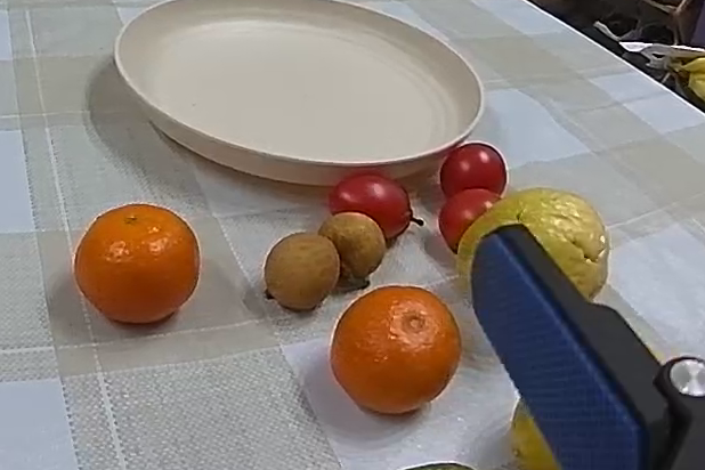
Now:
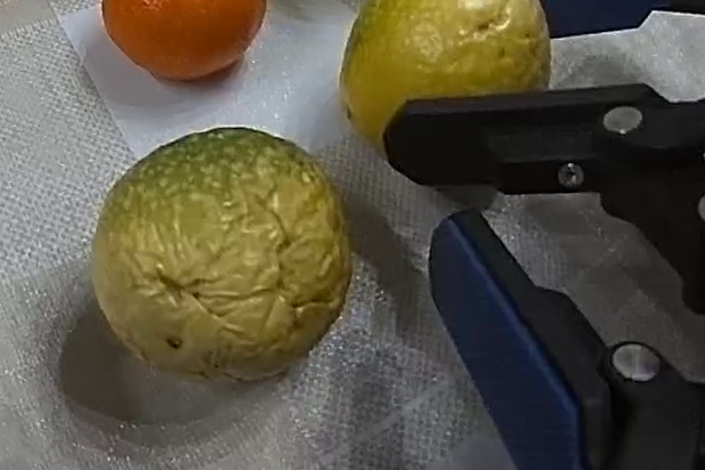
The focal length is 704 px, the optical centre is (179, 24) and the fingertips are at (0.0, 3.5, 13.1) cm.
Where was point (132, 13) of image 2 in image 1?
[364, 363]
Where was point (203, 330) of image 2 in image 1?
out of view
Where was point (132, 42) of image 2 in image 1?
[354, 383]
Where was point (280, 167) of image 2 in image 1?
out of view
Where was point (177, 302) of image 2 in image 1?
out of view
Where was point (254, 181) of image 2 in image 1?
out of view
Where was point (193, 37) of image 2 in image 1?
[406, 385]
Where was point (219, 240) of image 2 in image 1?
out of view
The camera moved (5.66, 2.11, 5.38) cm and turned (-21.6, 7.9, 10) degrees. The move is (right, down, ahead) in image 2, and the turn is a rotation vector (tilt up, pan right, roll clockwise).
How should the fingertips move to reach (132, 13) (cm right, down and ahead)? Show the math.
In image 1: (364, 363)
Lens distortion: too large to triangulate
Estimated depth ≈ 19.9 cm
Right of the camera = (x − centre x) × depth / focal length = (132 − 179) × 19.9 / 704 = -1.3 cm
Down from the camera = (y − centre y) × depth / focal length = (13 − 24) × 19.9 / 704 = -0.3 cm
Offset = (right, down, depth) − fingertips = (-1.3, -0.3, 19.9) − (0.0, 3.5, 13.1) = (-1.3, -3.8, 6.8) cm
Would the fingertips close on that exact spot? no
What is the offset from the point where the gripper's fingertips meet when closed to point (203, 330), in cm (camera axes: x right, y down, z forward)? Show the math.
In image 1: out of view, so can't triangulate
Estimated depth ≈ 11.7 cm
Right of the camera ≈ 0.4 cm
Down from the camera ≈ 5.5 cm
Offset = (right, down, depth) − fingertips = (0.4, 5.5, 11.7) − (0.0, 3.5, 13.1) = (0.4, 2.0, -1.4) cm
Would the fingertips close on that exact spot? maybe
